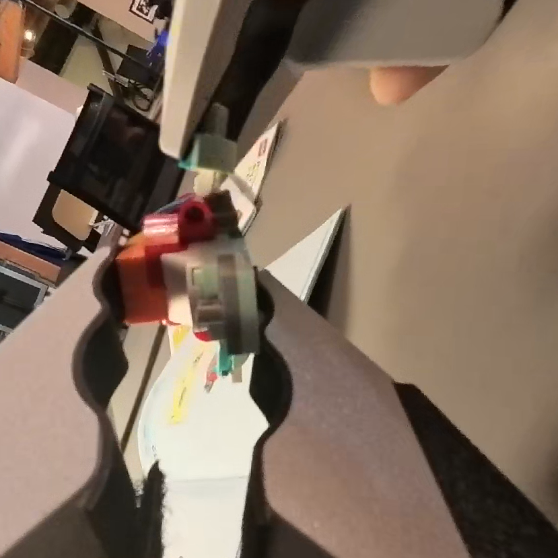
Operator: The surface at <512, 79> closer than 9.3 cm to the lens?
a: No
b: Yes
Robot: a: No
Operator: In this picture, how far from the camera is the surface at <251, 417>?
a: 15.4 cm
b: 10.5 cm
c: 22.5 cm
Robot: c: 22.5 cm
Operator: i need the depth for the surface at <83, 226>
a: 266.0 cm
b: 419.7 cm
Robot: a: 266.0 cm
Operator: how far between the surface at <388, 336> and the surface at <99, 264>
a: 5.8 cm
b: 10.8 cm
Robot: b: 10.8 cm
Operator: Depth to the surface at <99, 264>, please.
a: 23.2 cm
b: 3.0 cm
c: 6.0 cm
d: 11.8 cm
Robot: d: 11.8 cm
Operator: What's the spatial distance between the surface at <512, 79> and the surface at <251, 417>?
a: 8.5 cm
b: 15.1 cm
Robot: b: 15.1 cm
